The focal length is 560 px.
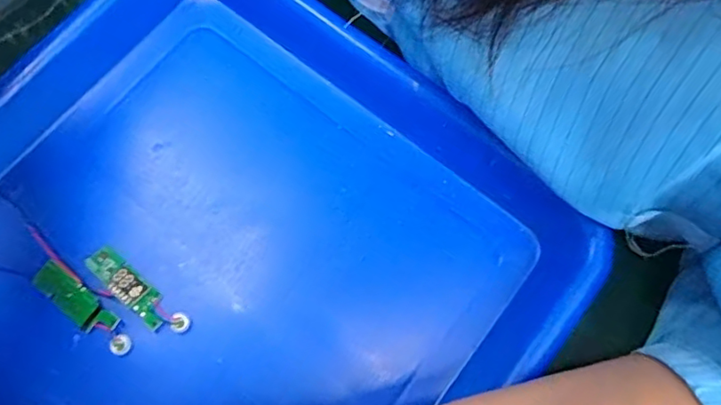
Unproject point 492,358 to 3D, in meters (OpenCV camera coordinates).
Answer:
(0.051, 0.061, 0.227)

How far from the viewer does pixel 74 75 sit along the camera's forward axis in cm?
24.9

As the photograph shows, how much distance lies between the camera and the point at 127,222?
24.1cm

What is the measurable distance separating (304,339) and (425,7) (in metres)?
0.146

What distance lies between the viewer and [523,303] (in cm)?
23.4

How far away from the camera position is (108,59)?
0.842 feet

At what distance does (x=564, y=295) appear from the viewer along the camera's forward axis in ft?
0.733

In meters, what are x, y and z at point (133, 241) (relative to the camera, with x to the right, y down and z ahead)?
(-0.099, 0.017, 0.237)

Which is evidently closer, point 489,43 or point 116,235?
point 489,43

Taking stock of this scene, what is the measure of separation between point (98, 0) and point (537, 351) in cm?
23.9

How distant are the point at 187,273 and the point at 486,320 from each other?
12.9cm

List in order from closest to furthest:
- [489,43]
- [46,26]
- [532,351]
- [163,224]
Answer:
[489,43] → [532,351] → [163,224] → [46,26]

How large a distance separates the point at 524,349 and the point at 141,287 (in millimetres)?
154

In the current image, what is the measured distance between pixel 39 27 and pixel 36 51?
0.043m

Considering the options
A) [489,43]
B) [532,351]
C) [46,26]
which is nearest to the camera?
[489,43]

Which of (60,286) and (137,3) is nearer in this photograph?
(60,286)

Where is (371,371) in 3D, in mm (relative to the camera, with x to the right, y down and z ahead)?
(4, 72, 241)

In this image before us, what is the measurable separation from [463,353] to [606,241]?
0.073m

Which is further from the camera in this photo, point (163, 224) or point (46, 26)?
point (46, 26)

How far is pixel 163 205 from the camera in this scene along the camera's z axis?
24.4 centimetres

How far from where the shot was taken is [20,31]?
26.2cm

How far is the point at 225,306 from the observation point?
0.793ft

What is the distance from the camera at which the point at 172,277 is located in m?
0.236
